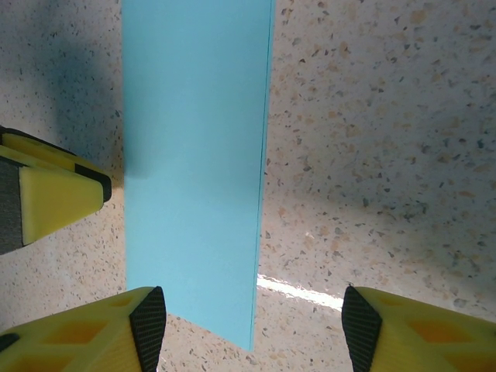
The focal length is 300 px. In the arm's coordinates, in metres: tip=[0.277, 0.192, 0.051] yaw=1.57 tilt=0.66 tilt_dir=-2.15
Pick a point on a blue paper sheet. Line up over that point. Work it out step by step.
Blue paper sheet: pixel (197, 54)
Going straight down, the gripper lands at: (308, 259)
Offset right in the picture ~ -0.058 m
Offset up in the picture ~ 0.094 m
Picture right, in the arm's axes = (cos(yaw), sin(yaw)) = (cos(1.57), sin(1.57)) = (0.001, 1.000)
Picture up, in the arm's axes = (-sin(yaw), cos(yaw)) = (-1.000, 0.001)
Move = offset right * picture right + offset up * picture up = -0.058 * (0.001, 1.000) + 0.094 * (-1.000, 0.001) = (-0.094, -0.058) m
Target = tip + move = (0.277, 0.192) + (-0.094, -0.058) = (0.183, 0.134) m
Distance to move = sqrt((-0.094)**2 + (-0.058)**2) = 0.110 m
Lined up to begin with (within 0.02 m)? 0.110 >= 0.02, so no
